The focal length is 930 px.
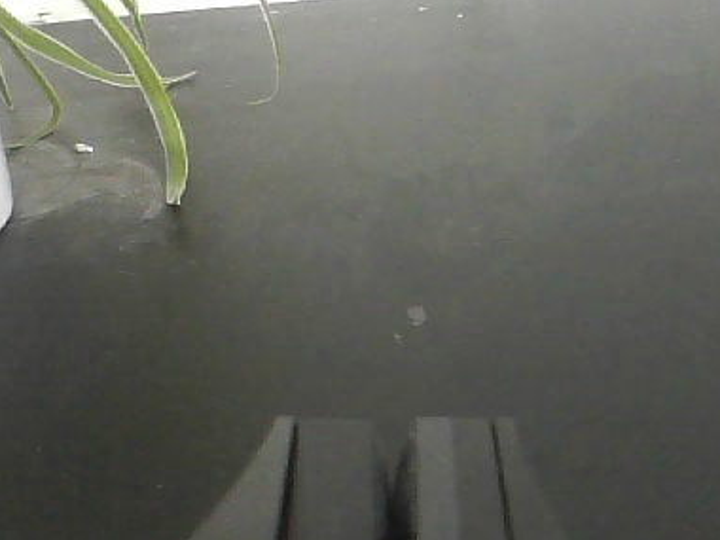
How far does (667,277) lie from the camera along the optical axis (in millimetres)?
404

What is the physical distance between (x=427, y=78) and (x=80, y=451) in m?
0.382

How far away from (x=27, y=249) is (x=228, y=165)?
12.3cm

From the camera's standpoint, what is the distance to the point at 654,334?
37.1cm

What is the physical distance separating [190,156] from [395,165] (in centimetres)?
12.6

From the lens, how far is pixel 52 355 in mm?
406

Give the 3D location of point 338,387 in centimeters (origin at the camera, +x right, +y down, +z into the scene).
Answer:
(-0.8, 4.6, 37.1)

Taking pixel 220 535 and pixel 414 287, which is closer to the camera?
pixel 220 535

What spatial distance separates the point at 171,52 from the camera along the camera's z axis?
0.733 metres

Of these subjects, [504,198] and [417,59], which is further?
[417,59]

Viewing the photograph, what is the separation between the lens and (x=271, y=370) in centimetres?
38.3

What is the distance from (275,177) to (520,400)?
0.776 feet

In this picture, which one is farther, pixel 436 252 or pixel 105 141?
pixel 105 141

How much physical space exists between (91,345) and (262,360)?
7.7 cm

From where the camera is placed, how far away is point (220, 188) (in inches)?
20.79

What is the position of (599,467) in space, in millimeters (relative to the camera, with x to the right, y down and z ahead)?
(81, 67, 317)

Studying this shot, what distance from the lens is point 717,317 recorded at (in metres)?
0.376

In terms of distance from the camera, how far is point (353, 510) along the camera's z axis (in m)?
0.101

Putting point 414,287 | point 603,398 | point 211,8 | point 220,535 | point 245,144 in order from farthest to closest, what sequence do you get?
1. point 211,8
2. point 245,144
3. point 414,287
4. point 603,398
5. point 220,535

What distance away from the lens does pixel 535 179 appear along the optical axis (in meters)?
0.497

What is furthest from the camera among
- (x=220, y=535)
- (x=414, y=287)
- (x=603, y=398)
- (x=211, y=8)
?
(x=211, y=8)

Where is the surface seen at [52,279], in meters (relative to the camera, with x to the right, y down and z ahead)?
(-0.148, 0.004, 0.461)

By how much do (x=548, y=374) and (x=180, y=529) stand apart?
14.6cm
